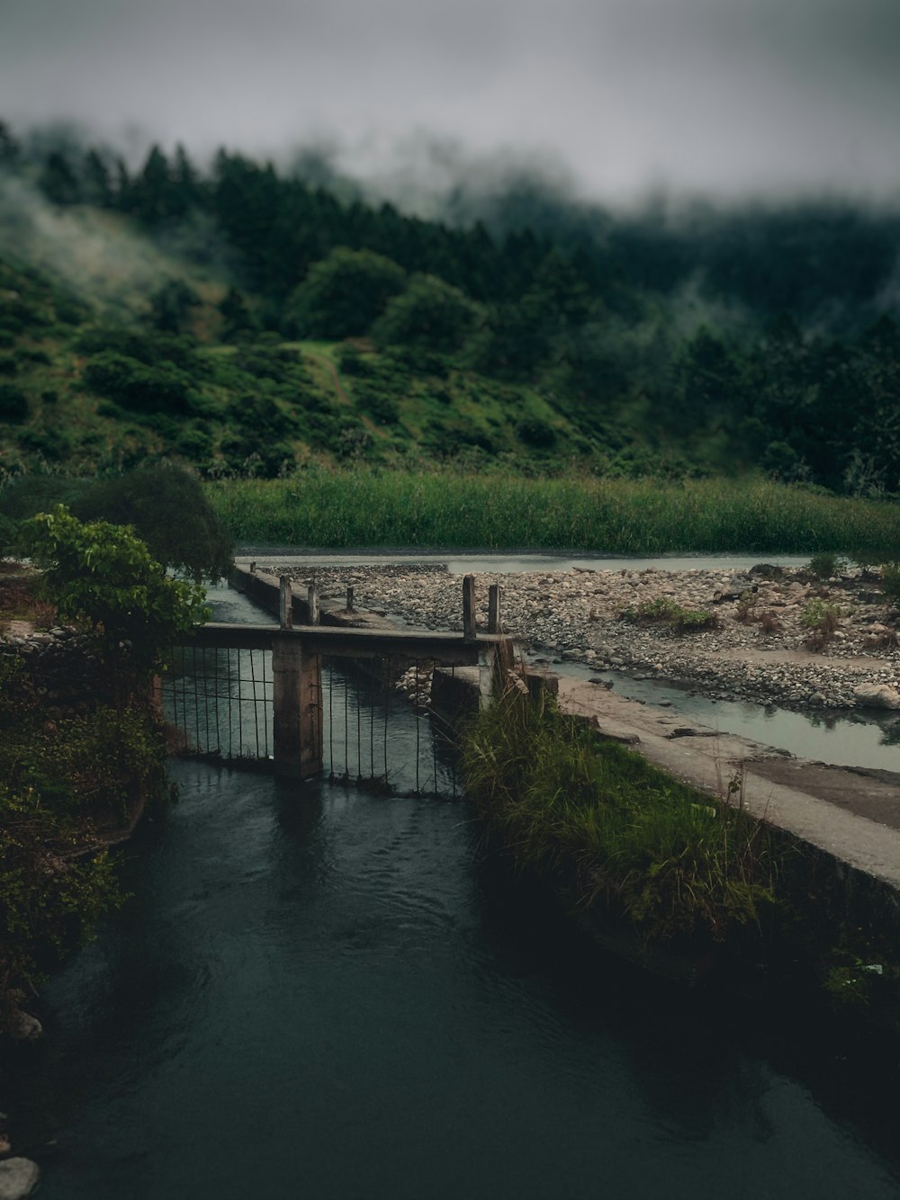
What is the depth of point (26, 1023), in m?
8.72
